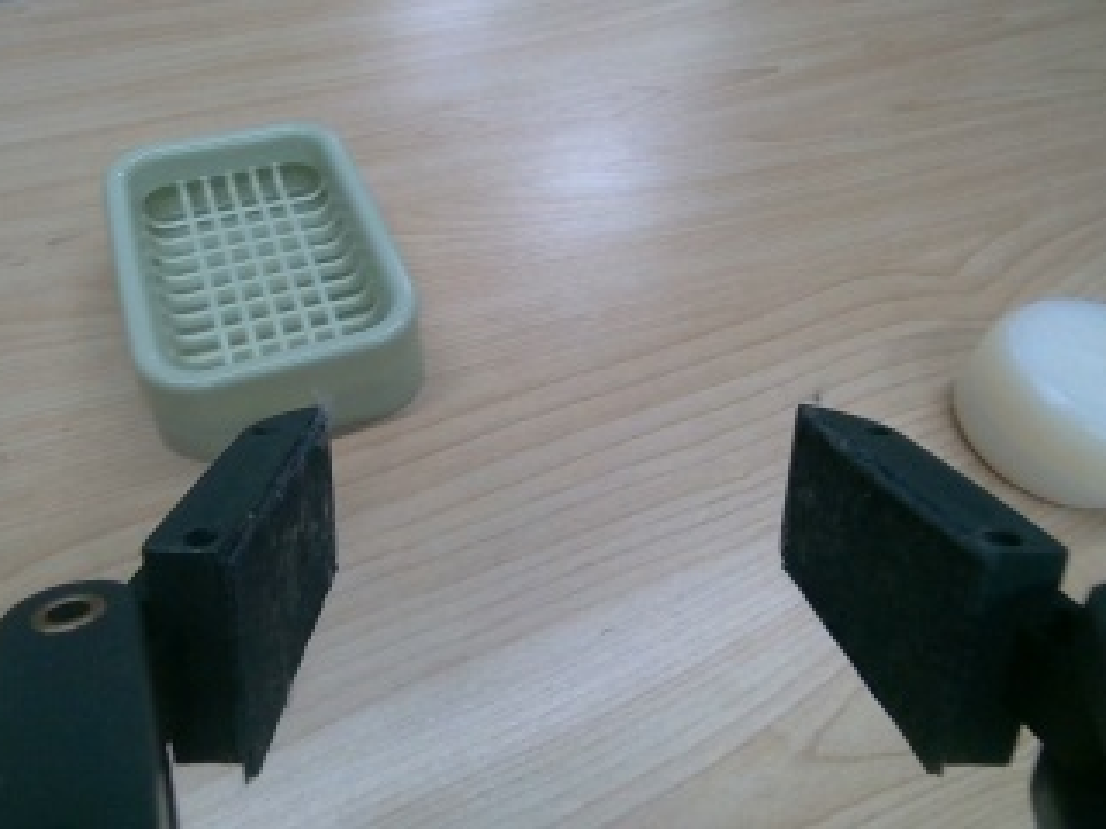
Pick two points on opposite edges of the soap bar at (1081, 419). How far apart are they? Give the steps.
Actual size ≈ 6.8 cm
Opposite edges: (1081, 298), (1081, 506)
Size in the image = 506 - 298 = 208 px
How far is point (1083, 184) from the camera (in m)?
0.35
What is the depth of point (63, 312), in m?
0.26
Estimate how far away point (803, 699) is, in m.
0.20
